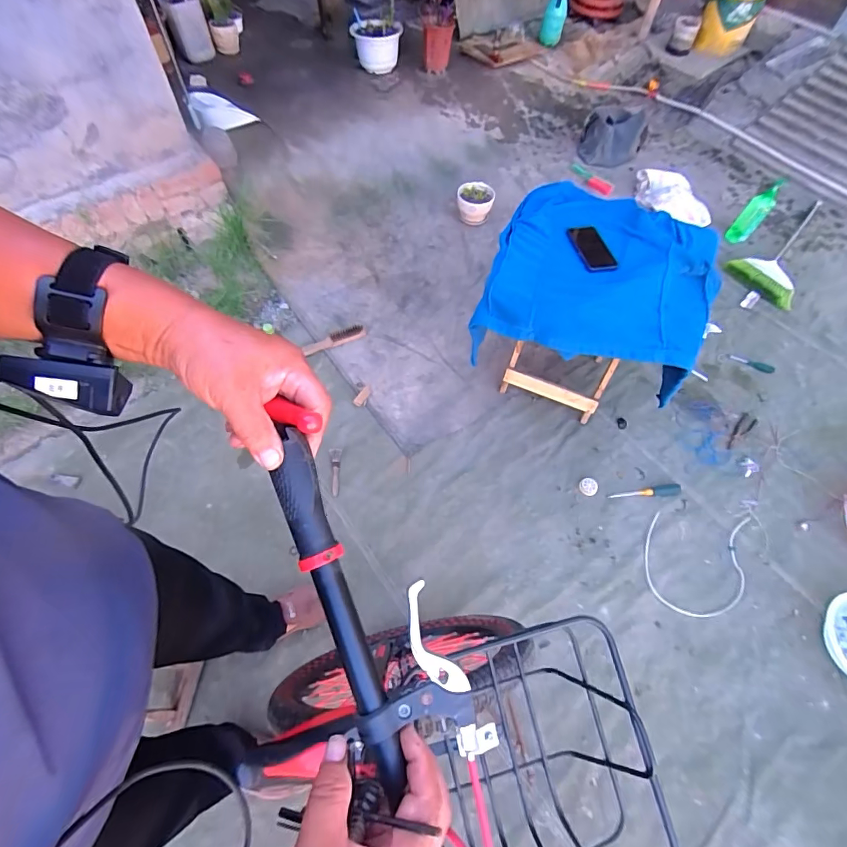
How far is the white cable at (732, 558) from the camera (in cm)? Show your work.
Edges: (643, 568), (743, 568)
Real size across the line of sight ≈ 27.6 cm
Size in the image = 743 − 643 = 100 px
Focal length ≈ 430 px
Depth = focal length × real size ÷ size in the image = 430 × 27.6 ÷ 100 = 118.7 cm
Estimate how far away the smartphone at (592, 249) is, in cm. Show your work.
Edges: (578, 227), (606, 271)
Real size across the line of sight ≈ 12.7 cm
Size in the image = √((606 − 578)² + (271 − 227)²) = 52 px
Depth = focal length × real size ÷ size in the image = 430 × 12.7 ÷ 52 = 105.0 cm
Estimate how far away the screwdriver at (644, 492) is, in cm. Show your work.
Edges: (607, 497), (681, 488)
Real size across the line of sight ≈ 21.5 cm
Size in the image = √((681 − 607)² + (497 − 488)²) = 75 px
Depth = focal length × real size ÷ size in the image = 430 × 21.5 ÷ 75 = 123.3 cm
